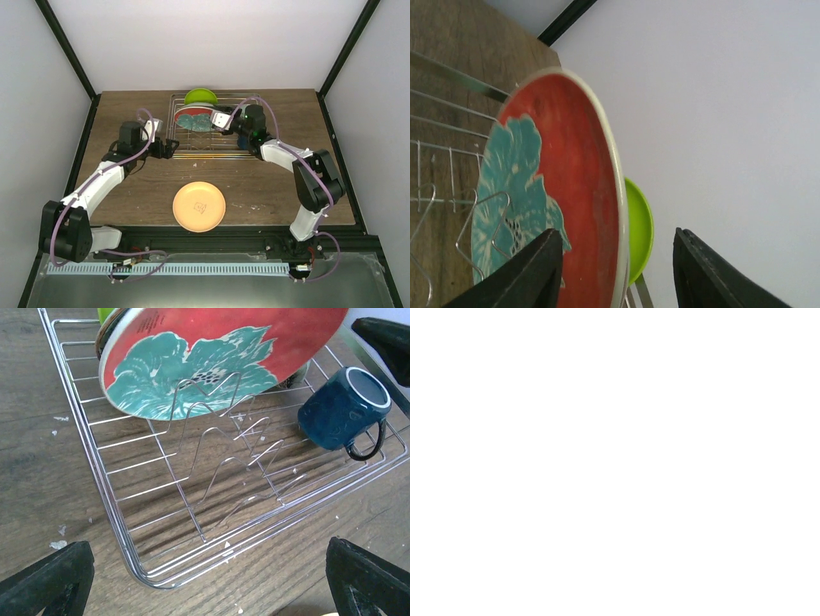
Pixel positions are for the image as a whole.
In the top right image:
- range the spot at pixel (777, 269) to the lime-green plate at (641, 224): 205 millimeters
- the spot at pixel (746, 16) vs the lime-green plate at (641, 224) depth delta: 125 millimeters
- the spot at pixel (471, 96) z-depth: 367 millimeters
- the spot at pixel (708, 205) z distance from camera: 395 millimeters
